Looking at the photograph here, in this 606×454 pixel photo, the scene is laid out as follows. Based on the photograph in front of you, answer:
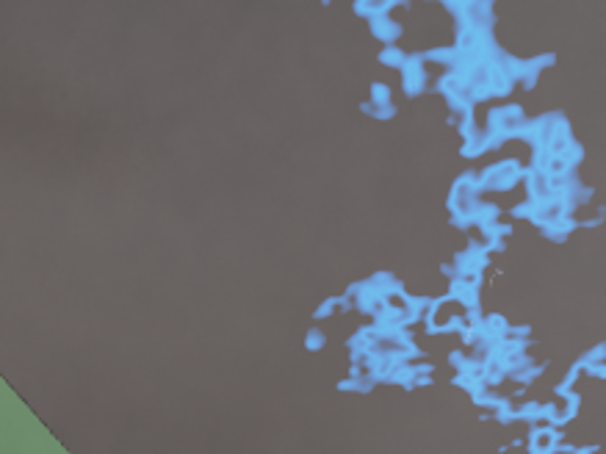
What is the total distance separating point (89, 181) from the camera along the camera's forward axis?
0.15 metres

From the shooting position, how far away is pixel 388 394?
173 millimetres

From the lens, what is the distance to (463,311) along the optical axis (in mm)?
165

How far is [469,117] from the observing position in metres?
0.15
